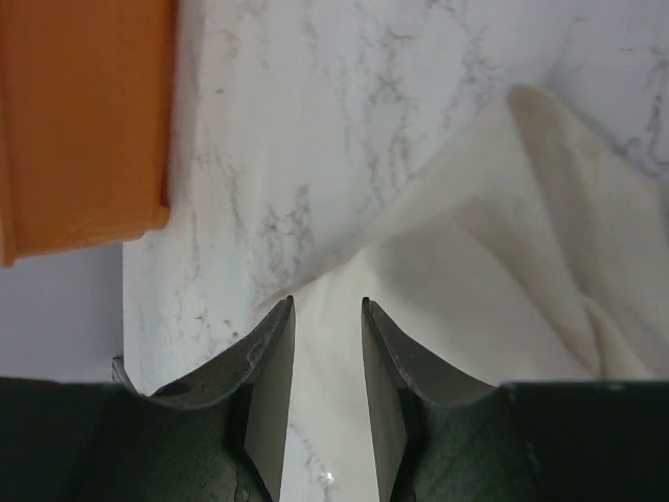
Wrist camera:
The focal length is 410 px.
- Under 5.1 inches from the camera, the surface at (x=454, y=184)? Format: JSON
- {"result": false}
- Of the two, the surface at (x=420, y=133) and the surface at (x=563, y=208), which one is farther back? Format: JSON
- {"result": "surface at (x=420, y=133)"}
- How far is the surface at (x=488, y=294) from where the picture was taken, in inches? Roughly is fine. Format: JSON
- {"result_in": 8}
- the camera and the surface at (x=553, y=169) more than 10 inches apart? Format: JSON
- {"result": false}
